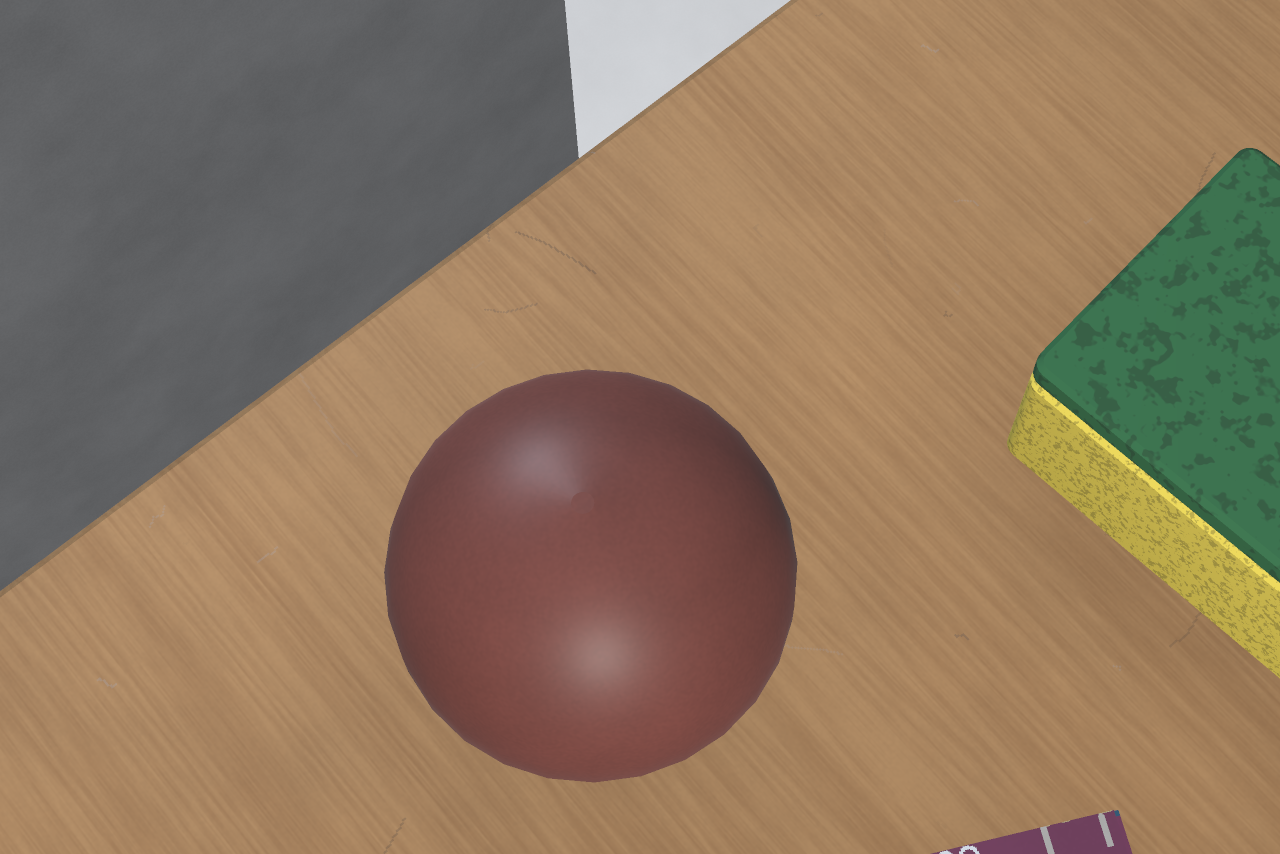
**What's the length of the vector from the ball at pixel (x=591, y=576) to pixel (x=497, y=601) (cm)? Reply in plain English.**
Straight line: 1.5cm.

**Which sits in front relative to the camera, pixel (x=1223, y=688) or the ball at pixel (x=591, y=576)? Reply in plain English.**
Going with the ball at pixel (x=591, y=576).

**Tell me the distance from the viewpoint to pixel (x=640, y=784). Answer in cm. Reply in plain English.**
It's about 36.9cm away.

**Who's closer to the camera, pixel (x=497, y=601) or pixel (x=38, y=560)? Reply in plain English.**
Pixel (x=497, y=601), it seems.

